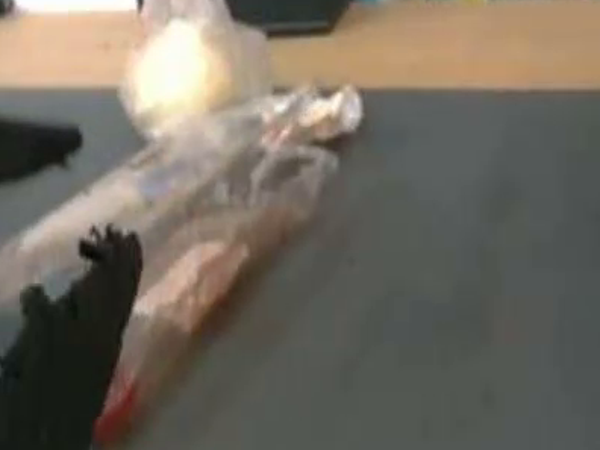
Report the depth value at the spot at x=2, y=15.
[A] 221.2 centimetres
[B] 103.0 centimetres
[B]
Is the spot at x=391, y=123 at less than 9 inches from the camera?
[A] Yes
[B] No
[B]
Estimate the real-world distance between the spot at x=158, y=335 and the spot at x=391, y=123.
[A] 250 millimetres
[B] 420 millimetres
[A]
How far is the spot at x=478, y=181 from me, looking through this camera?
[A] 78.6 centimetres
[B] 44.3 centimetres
[B]
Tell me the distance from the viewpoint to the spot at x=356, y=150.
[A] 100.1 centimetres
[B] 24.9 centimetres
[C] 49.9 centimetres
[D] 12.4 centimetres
[C]
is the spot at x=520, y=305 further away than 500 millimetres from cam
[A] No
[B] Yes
[A]
